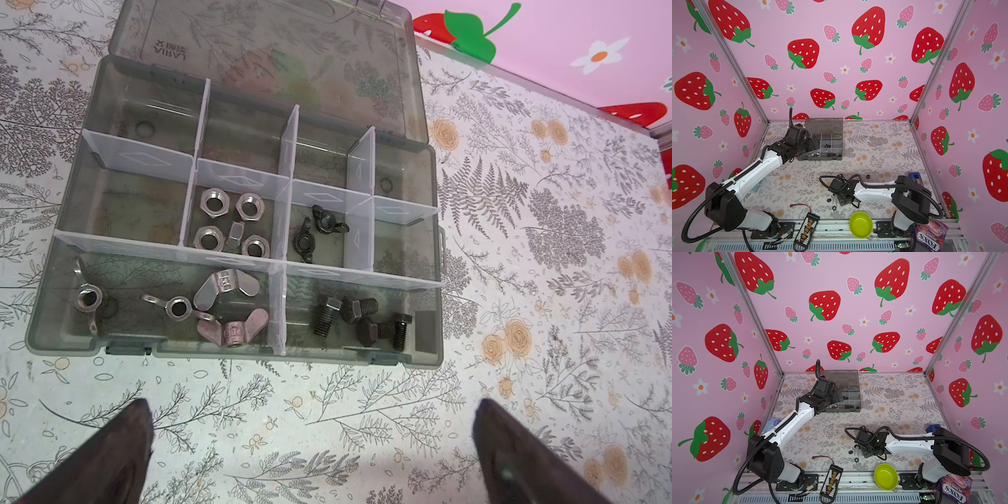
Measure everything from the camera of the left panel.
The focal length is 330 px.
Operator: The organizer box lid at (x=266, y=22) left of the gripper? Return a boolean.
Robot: true
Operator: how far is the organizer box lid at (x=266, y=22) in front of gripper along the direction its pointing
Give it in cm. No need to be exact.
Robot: 35
